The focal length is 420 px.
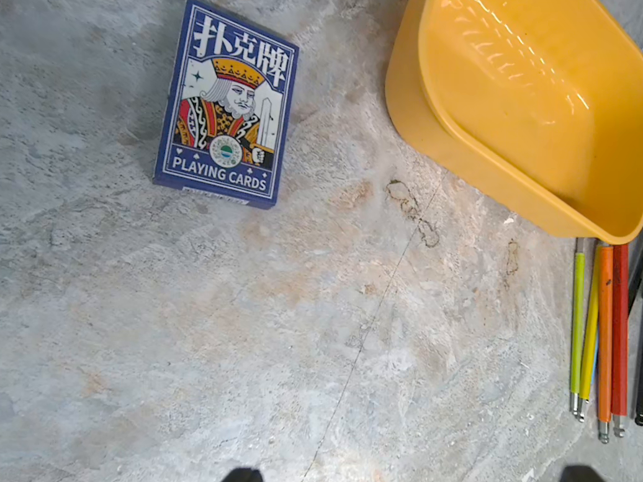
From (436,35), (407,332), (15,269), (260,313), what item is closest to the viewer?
(15,269)

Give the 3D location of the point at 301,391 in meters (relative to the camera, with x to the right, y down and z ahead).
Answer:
(-0.009, 0.085, 0.258)

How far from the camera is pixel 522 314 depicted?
0.322 meters

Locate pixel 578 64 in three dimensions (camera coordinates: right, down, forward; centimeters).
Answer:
(23.2, -15.1, 34.0)

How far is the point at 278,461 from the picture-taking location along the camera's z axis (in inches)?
9.88

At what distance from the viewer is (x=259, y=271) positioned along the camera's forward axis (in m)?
0.255

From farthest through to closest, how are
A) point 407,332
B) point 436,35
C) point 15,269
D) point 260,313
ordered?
point 436,35 → point 407,332 → point 260,313 → point 15,269

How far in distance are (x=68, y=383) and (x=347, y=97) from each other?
0.210 m

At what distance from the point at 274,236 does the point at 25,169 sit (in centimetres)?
11.4

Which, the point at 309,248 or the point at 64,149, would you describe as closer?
the point at 64,149

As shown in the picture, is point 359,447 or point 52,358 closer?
point 52,358

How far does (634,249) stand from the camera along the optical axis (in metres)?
0.380

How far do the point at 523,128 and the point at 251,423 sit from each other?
0.297m

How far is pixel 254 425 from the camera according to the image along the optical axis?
24.8 cm

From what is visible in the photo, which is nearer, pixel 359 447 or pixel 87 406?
pixel 87 406

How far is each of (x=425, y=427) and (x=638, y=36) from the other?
459 mm

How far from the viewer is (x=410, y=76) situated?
0.252 meters

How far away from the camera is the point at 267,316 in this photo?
0.836ft

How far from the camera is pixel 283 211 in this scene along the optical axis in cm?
26.2

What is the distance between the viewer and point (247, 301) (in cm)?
25.2

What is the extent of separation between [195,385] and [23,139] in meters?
0.135

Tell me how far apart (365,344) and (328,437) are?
57mm

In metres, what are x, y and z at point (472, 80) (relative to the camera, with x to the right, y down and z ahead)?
(0.121, -0.121, 0.319)
